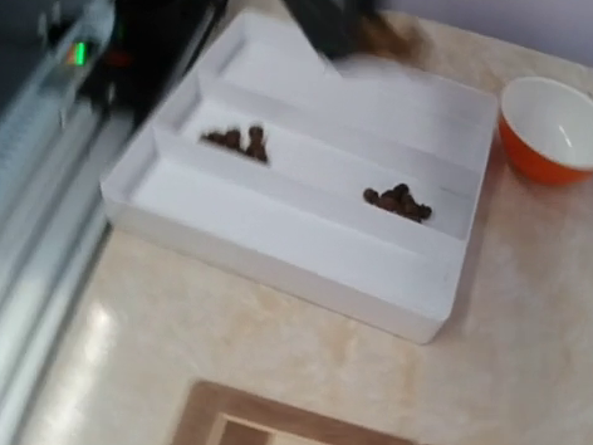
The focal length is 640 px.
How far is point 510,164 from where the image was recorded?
23.02 inches

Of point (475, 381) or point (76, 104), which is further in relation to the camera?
point (76, 104)

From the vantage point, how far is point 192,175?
0.519m

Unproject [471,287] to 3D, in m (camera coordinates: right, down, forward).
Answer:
(0.137, 0.050, 0.489)

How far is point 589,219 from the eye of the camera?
556 mm

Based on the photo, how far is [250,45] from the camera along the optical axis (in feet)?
2.094

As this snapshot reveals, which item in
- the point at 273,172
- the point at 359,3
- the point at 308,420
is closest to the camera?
the point at 359,3

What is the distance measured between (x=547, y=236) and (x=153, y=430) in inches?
14.23

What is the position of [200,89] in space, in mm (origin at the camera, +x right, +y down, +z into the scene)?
(-87, -119, 571)

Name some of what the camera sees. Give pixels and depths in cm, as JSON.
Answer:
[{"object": "orange bowl", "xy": [558, 130], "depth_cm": 59.3}]

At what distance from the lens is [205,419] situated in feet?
1.211

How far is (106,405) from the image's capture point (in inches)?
15.33

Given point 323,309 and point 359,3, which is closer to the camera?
point 359,3

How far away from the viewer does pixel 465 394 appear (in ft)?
1.410

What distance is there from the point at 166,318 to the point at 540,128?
39.7cm

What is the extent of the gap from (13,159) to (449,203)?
0.366 m

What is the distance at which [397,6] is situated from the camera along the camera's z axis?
754 millimetres

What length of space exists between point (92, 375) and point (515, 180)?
401 mm
